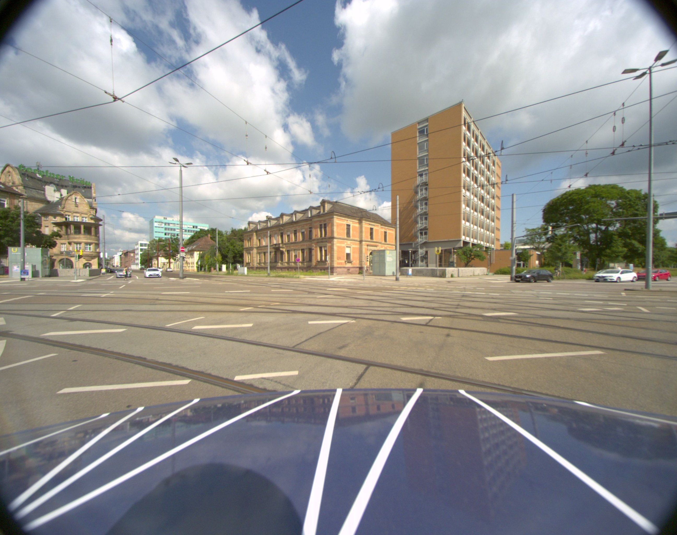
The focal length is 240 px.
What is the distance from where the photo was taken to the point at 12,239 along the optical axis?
37370 mm

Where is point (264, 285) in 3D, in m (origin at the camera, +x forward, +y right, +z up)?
(20.29, -6.39, -1.33)

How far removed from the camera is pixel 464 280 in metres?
30.5

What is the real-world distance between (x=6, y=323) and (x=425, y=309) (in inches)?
548

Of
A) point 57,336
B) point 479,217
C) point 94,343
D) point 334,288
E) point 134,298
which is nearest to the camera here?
point 94,343

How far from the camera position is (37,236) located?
43399 millimetres

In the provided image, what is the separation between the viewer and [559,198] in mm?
57629

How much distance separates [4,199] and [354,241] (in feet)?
213

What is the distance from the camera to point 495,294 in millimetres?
14826

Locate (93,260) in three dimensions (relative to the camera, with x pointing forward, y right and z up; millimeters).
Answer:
(57996, -60190, 2363)

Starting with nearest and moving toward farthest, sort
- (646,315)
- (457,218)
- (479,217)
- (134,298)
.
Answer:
(646,315) < (134,298) < (457,218) < (479,217)

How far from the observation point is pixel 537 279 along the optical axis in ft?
86.8

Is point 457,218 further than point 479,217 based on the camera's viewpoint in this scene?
No

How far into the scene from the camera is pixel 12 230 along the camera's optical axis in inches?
1468

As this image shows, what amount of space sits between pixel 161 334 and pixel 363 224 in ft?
138

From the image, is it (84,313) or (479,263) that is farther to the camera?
(479,263)

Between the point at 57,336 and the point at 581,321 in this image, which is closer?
the point at 57,336

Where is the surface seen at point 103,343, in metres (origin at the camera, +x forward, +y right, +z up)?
(5.33, -5.31, -1.64)

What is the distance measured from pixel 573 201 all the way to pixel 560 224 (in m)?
11.1

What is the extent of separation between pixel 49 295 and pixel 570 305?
28.3 metres

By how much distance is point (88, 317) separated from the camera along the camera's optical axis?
804 cm

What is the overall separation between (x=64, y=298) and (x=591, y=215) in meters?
83.5

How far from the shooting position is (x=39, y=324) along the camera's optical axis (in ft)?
23.3
